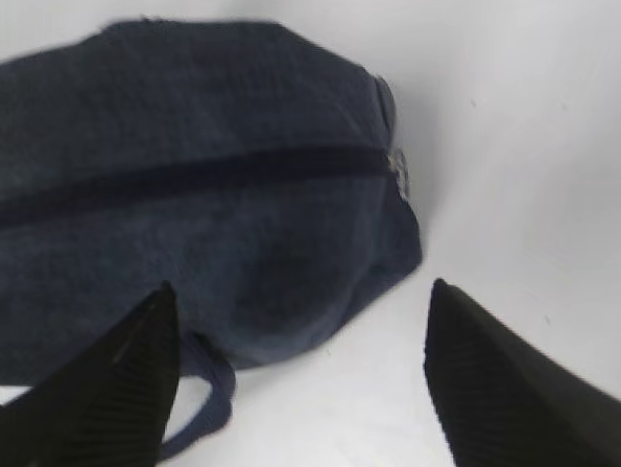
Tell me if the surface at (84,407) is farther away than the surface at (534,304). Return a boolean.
False
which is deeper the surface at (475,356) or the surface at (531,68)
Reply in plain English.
The surface at (531,68), it's more distant.
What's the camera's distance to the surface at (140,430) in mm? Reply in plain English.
98 mm.
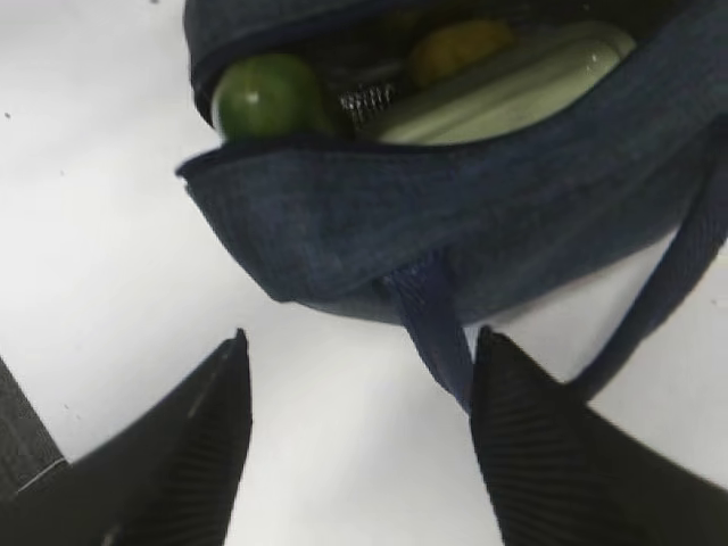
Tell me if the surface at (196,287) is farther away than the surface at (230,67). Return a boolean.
True
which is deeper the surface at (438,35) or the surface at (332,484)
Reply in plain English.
The surface at (438,35), it's more distant.
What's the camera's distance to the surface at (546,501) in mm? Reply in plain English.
79 mm.
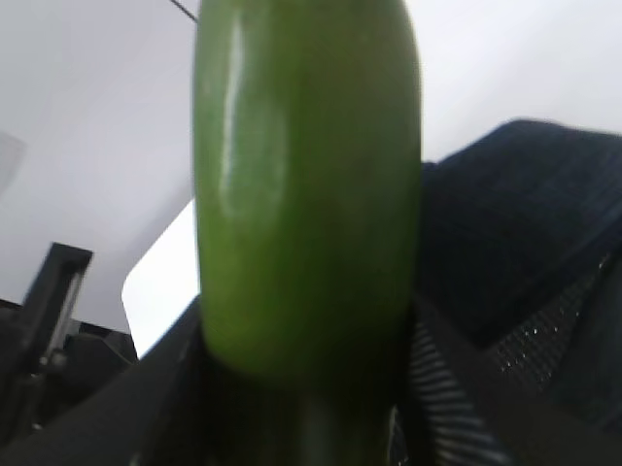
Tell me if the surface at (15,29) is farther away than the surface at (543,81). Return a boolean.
True
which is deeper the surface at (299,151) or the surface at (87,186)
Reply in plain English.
The surface at (87,186), it's more distant.
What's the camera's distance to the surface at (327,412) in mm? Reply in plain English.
91 mm.
